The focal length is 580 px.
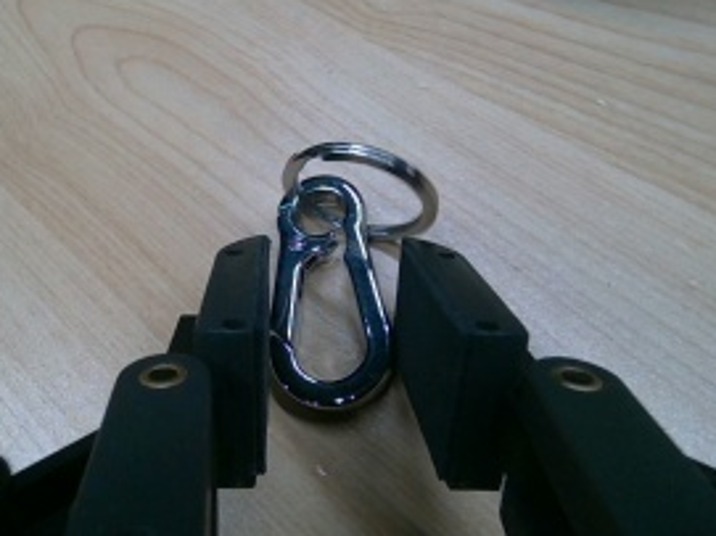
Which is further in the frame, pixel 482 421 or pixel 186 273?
pixel 186 273

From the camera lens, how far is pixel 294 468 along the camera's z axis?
101mm

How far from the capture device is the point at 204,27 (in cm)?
15.4

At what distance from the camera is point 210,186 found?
129 millimetres

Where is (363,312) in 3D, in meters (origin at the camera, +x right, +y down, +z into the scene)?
(0.001, 0.008, 0.097)

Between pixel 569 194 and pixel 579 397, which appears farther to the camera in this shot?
pixel 569 194

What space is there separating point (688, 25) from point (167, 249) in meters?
0.133

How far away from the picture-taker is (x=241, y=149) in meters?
0.134

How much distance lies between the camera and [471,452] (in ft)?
0.251

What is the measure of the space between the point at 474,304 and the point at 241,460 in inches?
1.44

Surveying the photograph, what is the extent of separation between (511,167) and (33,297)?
0.108 meters

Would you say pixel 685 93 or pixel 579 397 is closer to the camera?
pixel 579 397

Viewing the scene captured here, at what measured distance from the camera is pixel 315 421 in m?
0.104

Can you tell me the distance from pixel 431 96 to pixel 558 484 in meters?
0.100

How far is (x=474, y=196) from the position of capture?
0.413 feet

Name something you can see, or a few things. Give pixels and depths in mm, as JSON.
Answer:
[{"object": "clip", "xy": [328, 307], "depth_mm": 102}]

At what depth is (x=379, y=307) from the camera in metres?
0.096

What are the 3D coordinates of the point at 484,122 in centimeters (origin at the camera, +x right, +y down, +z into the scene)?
(2.8, -3.3, 13.5)
